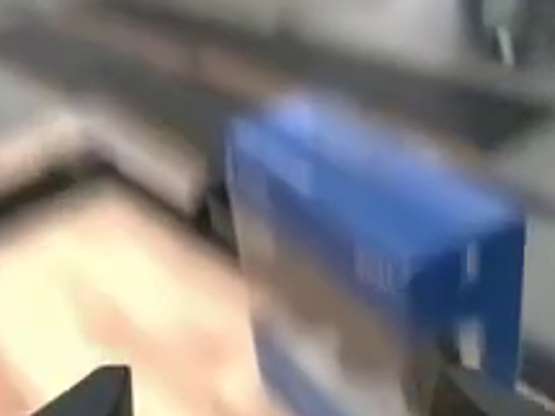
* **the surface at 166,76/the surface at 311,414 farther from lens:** The surface at 166,76
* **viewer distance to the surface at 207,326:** 24 inches
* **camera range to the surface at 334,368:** 18 inches
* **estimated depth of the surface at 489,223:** 14 inches
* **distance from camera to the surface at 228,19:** 153 inches
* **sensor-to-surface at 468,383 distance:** 4 inches
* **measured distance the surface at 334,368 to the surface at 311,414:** 2 inches
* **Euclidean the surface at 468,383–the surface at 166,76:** 131 inches
